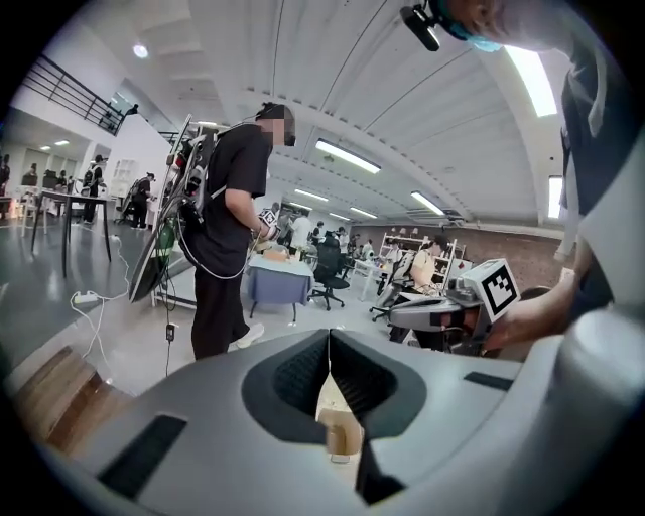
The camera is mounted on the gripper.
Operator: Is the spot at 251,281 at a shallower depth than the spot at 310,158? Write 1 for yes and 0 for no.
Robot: 1
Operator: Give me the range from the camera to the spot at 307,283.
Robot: 1.69 metres
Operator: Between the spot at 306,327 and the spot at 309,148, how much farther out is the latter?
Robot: 1.11 metres
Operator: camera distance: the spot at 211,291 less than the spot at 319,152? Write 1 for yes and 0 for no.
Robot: 1
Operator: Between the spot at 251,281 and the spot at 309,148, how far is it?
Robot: 2.97 metres
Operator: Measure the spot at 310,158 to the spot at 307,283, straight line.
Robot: 3.14 metres
